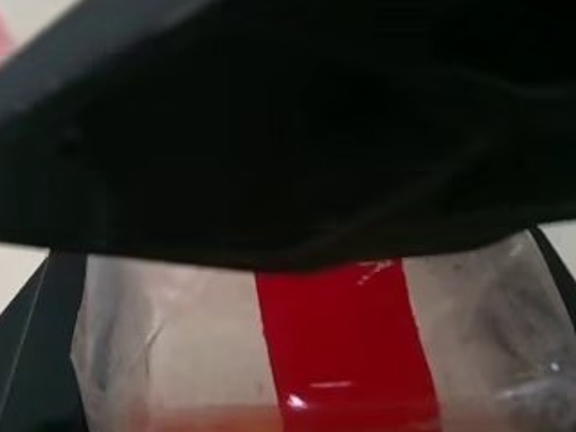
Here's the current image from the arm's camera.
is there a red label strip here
yes

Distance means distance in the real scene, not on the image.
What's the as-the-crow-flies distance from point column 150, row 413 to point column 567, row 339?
Approximately 37 mm.

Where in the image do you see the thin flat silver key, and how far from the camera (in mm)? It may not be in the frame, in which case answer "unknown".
unknown

